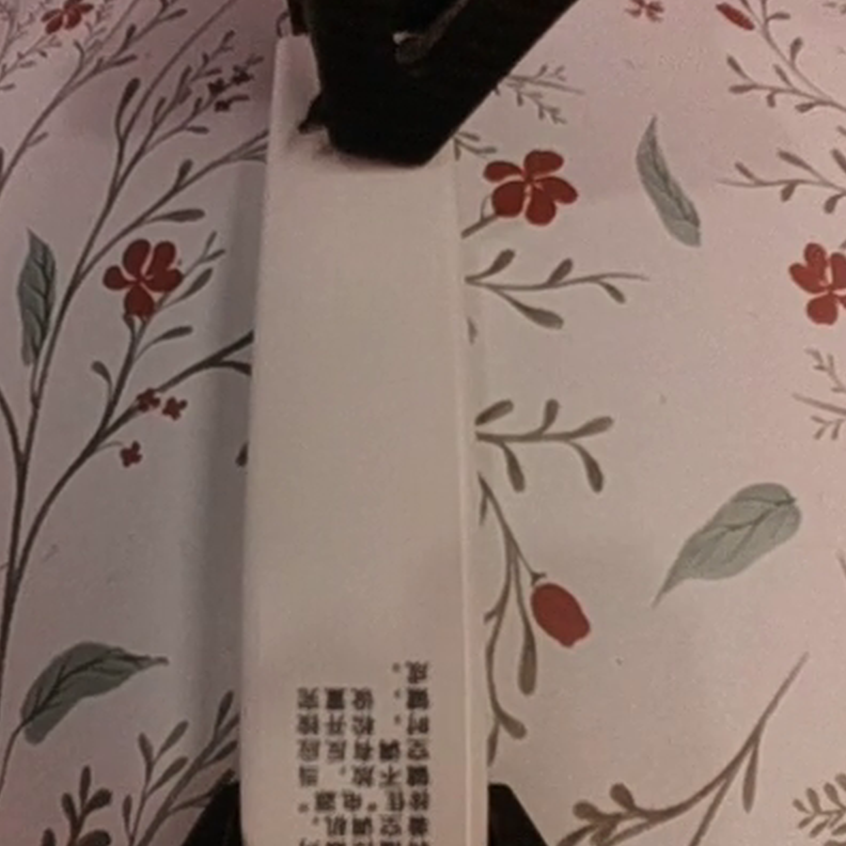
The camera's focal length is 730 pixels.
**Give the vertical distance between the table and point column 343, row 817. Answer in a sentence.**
It's 1.0 inches up.

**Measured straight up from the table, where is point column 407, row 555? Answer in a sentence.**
It's 1.0 inches up.

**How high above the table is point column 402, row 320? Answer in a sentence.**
It's 1.0 inches up.

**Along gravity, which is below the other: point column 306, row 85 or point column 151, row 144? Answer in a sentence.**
Point column 151, row 144 is lower.

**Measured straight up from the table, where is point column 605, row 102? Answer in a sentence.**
Its height is 0.0 inches.

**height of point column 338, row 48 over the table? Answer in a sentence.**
Its height is 1.7 inches.

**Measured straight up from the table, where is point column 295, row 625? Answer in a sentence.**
Its height is 1.0 inches.

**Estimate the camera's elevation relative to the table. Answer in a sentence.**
The camera is at 4.3 inches.

